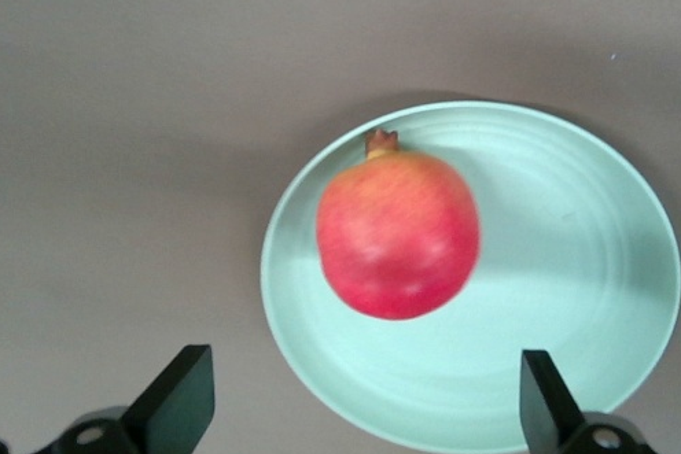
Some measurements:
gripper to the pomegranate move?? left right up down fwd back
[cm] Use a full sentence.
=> To bring the fingertips to the pomegranate, the gripper must move 0.8 cm right, 2.5 cm up and 7.4 cm forward.
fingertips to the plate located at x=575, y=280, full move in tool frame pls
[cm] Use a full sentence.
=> Measured from the fingertips in gripper coordinates, the plate located at x=575, y=280 lies 10.9 cm right, 2.2 cm down and 13.9 cm forward.
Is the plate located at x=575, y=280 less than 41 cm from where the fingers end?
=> Yes.
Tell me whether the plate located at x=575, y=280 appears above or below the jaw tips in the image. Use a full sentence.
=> The plate located at x=575, y=280 appears above the jaw tips in the image.
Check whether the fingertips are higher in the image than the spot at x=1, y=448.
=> Yes.
